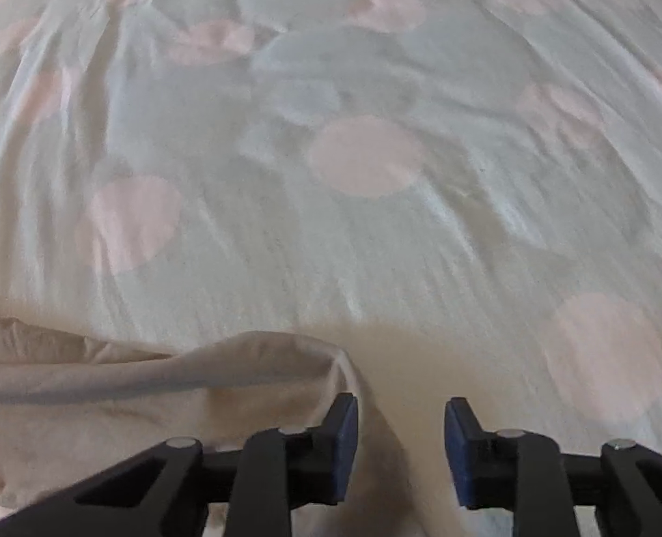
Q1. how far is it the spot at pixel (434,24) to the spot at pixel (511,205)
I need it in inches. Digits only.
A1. 8.1

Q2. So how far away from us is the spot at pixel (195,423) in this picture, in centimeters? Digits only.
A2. 20.6

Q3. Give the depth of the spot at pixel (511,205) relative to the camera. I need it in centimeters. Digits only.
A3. 28.7

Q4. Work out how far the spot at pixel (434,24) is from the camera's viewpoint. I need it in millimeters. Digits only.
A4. 396

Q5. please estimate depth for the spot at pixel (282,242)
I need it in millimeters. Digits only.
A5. 276

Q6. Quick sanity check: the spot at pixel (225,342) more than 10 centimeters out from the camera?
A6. Yes

